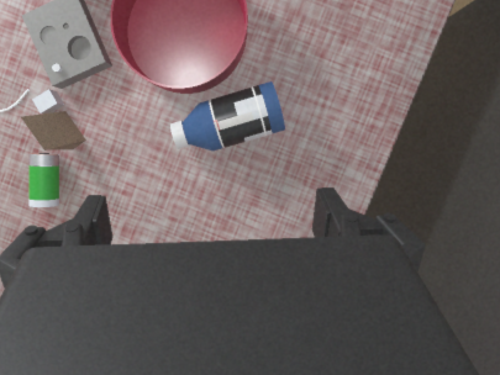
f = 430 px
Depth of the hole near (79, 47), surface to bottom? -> 0.01 meters
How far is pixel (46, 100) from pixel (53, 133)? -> 0.05 meters
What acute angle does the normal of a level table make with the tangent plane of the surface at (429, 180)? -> 0 deg
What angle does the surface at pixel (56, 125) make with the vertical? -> 16 deg
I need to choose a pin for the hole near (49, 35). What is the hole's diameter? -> 0.02 meters
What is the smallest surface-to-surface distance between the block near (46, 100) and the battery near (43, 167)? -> 0.05 meters
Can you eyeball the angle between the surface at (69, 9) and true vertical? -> 90 deg
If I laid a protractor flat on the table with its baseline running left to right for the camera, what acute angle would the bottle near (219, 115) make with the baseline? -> 16 deg
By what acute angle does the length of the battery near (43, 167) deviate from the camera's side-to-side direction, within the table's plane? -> 88 deg
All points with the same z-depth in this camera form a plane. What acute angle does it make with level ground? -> 5 deg
